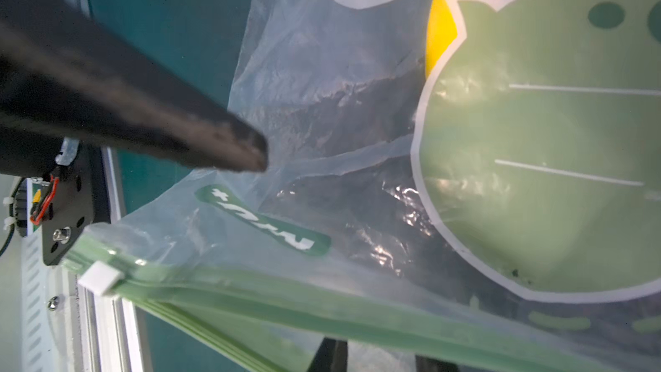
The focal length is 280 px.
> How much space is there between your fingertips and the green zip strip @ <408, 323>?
Distance is 0.5 inches.
